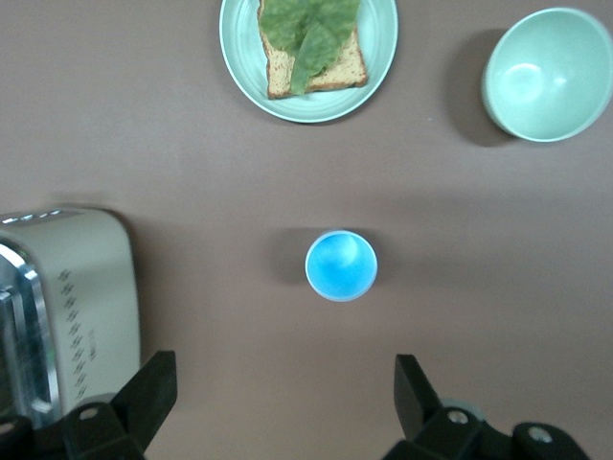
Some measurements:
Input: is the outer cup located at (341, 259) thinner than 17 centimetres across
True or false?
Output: True
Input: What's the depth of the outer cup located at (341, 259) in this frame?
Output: The z-distance from the camera to the outer cup located at (341, 259) is 47.8 centimetres.
